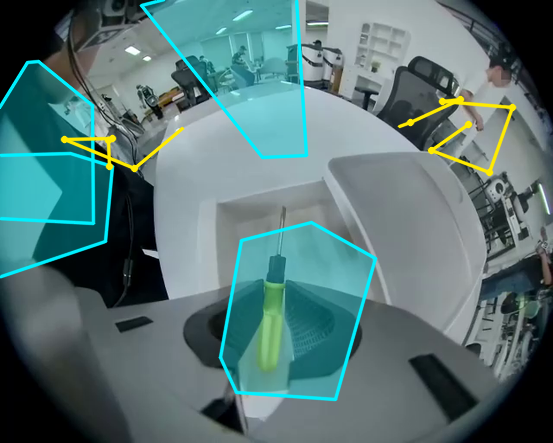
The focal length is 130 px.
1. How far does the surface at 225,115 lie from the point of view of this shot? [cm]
Looks like 32.9 cm.
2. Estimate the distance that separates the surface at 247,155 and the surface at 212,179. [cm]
roughly 8.3 cm
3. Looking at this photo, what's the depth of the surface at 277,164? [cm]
The depth is 22.7 cm.
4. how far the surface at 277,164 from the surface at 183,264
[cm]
I get 22.4 cm.
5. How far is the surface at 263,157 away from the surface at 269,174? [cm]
~4.5 cm
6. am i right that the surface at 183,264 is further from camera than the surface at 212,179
No.
